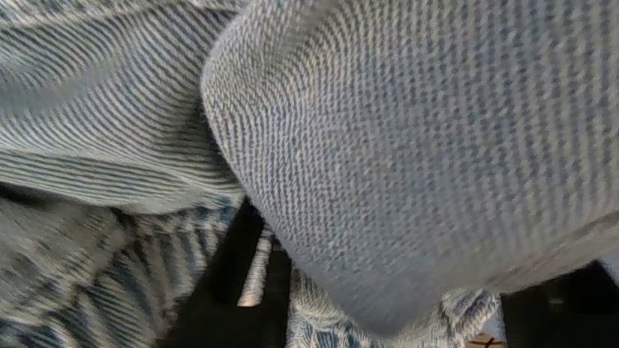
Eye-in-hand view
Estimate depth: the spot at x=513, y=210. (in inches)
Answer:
~2.9 inches
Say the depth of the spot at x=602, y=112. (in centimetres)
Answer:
~6.3 centimetres
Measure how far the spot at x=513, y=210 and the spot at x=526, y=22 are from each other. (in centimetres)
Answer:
~2.9 centimetres
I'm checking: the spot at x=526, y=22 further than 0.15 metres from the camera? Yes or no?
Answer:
No
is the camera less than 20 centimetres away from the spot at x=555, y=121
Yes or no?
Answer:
Yes
